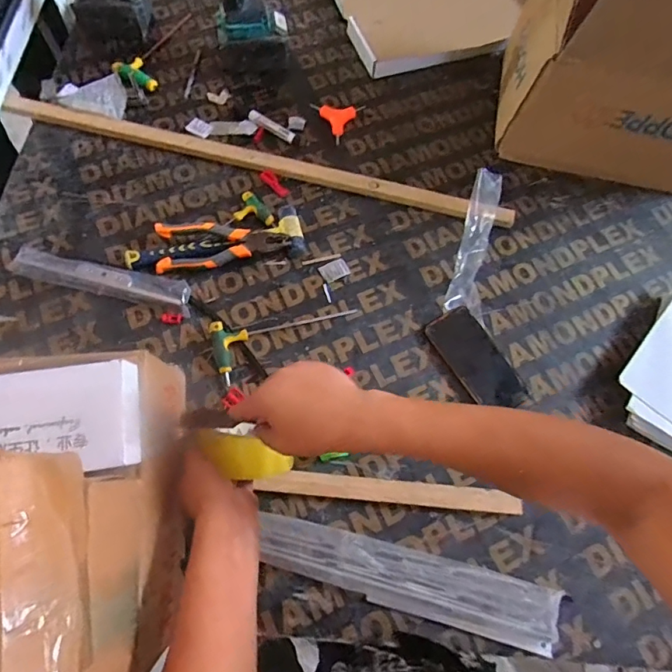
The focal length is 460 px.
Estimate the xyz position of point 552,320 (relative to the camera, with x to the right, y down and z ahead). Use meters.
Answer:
(0.327, -0.024, 0.708)

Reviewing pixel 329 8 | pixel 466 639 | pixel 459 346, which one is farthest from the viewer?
pixel 329 8

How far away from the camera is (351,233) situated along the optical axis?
0.730m

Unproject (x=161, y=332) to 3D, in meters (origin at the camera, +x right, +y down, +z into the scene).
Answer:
(-0.245, -0.005, 0.640)

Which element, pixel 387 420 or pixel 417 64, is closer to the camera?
pixel 387 420

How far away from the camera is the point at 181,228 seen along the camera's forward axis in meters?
0.666

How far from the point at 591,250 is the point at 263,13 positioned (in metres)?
0.667

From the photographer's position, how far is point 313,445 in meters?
0.386

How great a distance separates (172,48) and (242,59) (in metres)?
0.139

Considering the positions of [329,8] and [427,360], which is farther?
[329,8]

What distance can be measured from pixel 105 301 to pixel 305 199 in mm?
341

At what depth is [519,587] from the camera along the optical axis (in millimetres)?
561

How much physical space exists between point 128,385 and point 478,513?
0.446 m

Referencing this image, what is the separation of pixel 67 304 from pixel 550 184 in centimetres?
79.0

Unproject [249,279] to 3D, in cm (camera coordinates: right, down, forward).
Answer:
(-12.9, -8.4, 68.4)

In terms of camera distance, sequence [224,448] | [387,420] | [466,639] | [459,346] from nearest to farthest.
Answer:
[387,420]
[224,448]
[466,639]
[459,346]

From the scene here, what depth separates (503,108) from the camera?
78.3cm

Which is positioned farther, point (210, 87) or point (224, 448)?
point (210, 87)

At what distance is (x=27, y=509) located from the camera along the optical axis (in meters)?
0.260

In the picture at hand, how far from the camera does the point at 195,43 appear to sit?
840 millimetres

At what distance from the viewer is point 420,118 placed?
0.839 m

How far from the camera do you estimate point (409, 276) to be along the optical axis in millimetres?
716

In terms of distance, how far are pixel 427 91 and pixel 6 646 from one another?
94.7cm
